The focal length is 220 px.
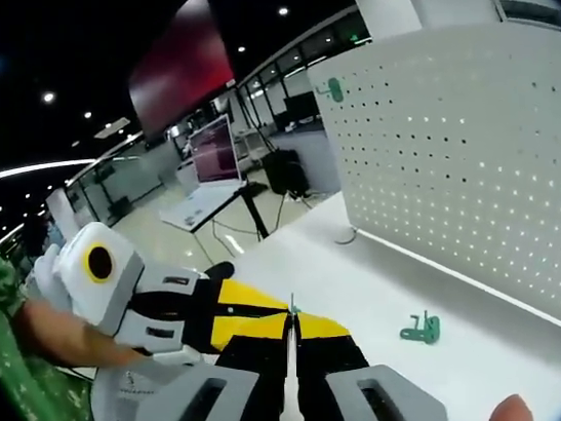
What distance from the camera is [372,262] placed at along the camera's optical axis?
0.39 meters

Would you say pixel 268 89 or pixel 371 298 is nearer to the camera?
pixel 371 298

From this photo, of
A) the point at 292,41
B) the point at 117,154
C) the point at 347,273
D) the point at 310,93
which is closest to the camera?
the point at 347,273

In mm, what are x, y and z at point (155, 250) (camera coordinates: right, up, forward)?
(-2003, -619, 3007)

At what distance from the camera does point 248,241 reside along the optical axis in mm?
2313

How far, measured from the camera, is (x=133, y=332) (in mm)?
110

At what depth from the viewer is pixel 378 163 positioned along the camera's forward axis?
0.33m

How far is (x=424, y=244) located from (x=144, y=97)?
3.397ft

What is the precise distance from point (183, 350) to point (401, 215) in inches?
14.47

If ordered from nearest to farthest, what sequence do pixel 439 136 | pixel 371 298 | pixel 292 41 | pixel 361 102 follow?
pixel 439 136
pixel 361 102
pixel 371 298
pixel 292 41

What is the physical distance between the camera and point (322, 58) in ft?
11.04

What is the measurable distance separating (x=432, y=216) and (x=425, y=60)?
0.750 feet

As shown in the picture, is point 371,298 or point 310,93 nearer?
point 371,298

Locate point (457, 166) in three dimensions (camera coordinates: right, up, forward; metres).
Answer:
(0.224, 0.057, 0.203)

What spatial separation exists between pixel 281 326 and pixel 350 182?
37.6 centimetres

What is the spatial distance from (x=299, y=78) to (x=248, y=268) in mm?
4609

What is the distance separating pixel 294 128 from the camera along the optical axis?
267.7cm

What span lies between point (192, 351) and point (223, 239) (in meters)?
2.55

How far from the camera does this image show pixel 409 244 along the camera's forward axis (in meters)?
0.35

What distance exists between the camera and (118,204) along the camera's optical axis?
443.2 cm

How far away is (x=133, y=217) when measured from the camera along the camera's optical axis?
4.65 metres

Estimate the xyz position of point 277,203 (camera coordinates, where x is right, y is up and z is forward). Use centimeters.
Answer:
(-4.0, 8.6, 280.3)

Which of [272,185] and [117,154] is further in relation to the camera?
[117,154]
